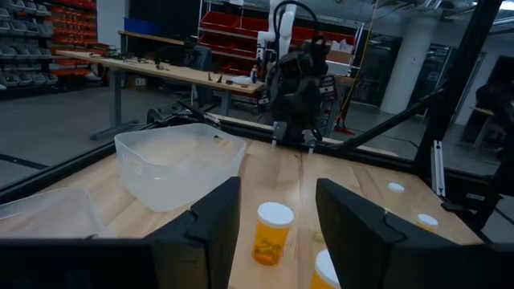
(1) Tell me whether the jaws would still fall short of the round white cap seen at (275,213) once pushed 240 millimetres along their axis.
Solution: nope
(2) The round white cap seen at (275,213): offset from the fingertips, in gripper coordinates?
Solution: right 10 millimetres, down 133 millimetres, forward 179 millimetres
